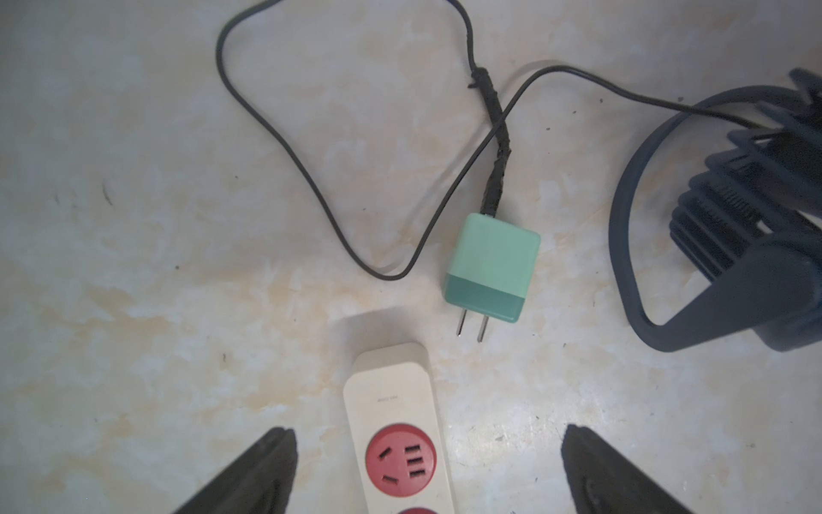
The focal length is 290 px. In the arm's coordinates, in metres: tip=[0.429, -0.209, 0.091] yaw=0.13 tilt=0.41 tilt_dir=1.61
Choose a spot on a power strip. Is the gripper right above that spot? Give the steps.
Power strip: at (389, 389)
Where the gripper would land: (414, 369)
Error right in the image ≈ -0.012 m
Error up in the image ≈ -0.009 m
Image right, in the arm's axes = (cos(yaw), sin(yaw)) = (cos(0.13), sin(0.13)) = (0.992, 0.130)
Image up, in the arm's axes = (-sin(yaw), cos(yaw)) = (-0.130, 0.992)
Move = error right × image right + error up × image up = -0.012 × (0.992, 0.130) + (-0.009) × (-0.130, 0.992) = (-0.011, -0.010) m
Goal = tip + move = (0.429, -0.209) + (-0.011, -0.010) = (0.418, -0.219) m
Length of the move = √((-0.011)² + (-0.010)²) = 0.015 m
Lined up (within 0.02 m)? 0.015 < 0.02, so yes
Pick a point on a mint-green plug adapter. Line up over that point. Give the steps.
Mint-green plug adapter: at (498, 249)
Where the gripper would land: (414, 369)
Error right in the image ≈ 0.042 m
Error up in the image ≈ 0.057 m
Image right, in the arm's axes = (cos(yaw), sin(yaw)) = (cos(0.13), sin(0.13)) = (0.992, 0.130)
Image up, in the arm's axes = (-sin(yaw), cos(yaw)) = (-0.130, 0.992)
Move = error right × image right + error up × image up = 0.042 × (0.992, 0.130) + 0.057 × (-0.130, 0.992) = (0.034, 0.062) m
Goal = tip + move = (0.429, -0.209) + (0.034, 0.062) = (0.463, -0.147) m
Length of the move = √(0.034² + 0.062²) = 0.071 m
Lined up already (within 0.02 m)? 0.071 ≥ 0.02, so no
